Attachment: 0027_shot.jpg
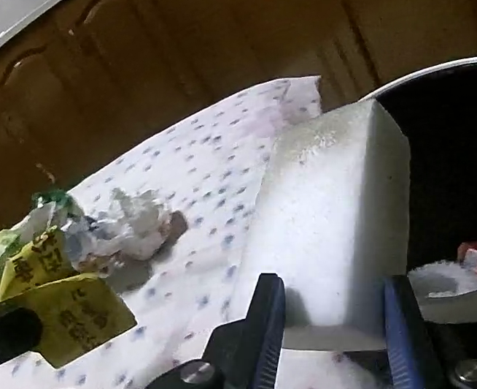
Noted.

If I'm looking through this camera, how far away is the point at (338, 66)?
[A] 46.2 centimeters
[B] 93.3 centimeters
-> B
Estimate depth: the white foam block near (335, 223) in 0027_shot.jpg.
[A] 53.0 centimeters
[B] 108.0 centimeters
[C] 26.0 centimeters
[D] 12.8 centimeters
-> D
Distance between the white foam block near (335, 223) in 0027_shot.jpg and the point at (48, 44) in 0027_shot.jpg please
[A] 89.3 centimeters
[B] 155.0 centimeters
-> B
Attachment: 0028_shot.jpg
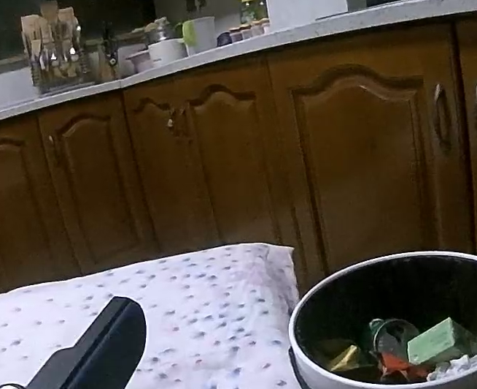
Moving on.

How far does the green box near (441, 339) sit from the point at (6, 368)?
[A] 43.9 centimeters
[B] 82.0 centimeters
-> A
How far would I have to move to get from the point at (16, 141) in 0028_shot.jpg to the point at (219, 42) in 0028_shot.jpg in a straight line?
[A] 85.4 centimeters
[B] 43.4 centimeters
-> A
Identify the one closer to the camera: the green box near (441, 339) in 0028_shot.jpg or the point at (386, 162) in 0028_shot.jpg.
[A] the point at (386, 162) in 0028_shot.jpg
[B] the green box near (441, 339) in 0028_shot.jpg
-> B
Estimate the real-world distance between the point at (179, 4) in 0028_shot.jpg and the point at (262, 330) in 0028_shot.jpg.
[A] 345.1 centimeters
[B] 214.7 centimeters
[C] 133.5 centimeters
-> B
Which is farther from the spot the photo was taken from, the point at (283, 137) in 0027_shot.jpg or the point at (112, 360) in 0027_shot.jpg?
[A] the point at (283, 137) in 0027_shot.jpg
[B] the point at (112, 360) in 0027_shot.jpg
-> B
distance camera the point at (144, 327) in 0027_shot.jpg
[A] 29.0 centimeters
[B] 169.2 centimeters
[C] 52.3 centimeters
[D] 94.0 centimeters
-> A
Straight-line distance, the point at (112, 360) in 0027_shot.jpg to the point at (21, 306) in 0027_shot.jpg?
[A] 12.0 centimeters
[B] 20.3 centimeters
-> A
